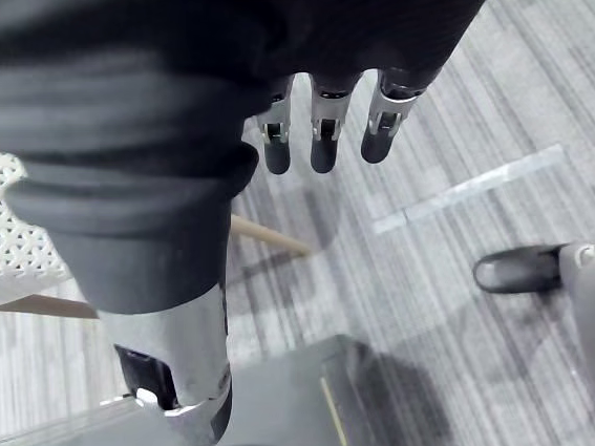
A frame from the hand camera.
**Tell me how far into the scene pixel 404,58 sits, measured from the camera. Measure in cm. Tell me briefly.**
The depth of pixel 404,58 is 7.3 centimeters.

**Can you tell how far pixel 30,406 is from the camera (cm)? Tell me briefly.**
Pixel 30,406 lies at roughly 96.6 centimeters from the camera.

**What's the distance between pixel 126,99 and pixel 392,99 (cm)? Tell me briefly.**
Taking depth into account, pixel 126,99 and pixel 392,99 are 9.6 centimeters apart.

